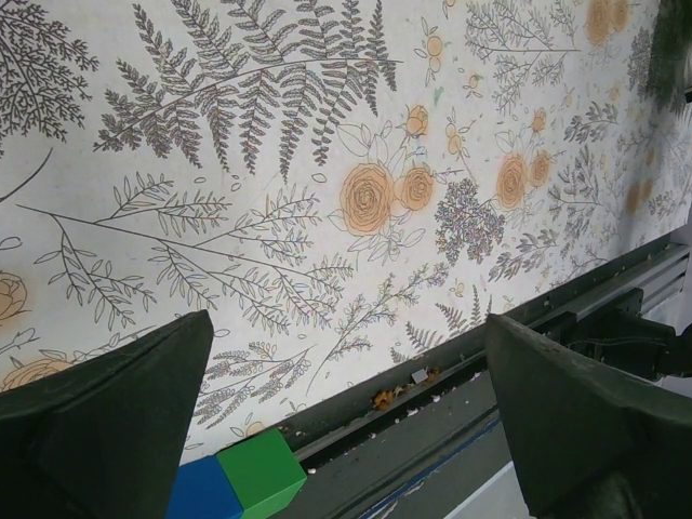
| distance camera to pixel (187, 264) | 0.201 meters |
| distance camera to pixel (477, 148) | 0.316 meters |
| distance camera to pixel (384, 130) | 0.258 meters |
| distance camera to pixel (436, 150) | 0.289 meters |
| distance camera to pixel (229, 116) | 0.200 meters |
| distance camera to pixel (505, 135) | 0.334 meters |
